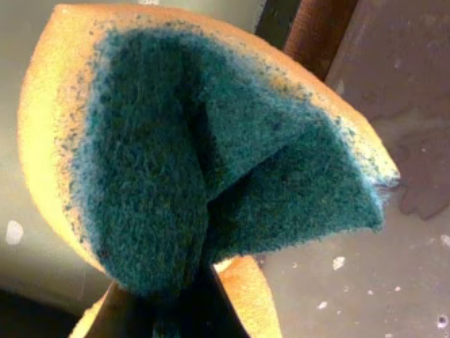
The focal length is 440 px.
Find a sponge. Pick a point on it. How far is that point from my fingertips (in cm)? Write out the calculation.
Where the fingertips would meet: at (166, 267), depth ~ 9.5 cm
Sponge: at (202, 160), depth ~ 8.2 cm
Ahead = object depth - fingertip depth = 8.2 - 9.5 = -1.3 cm
Right of the fingertips ~ 0.7 cm
Down from the fingertips ~ -2.5 cm
Distance = sqrt(ahead**2 + right**2 + down**2) = sqrt((-1.3)**2 + 0.7**2 + (-2.5)**2) = 2.9 cm
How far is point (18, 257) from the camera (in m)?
0.207
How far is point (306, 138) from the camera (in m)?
0.082
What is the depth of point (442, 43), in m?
0.227
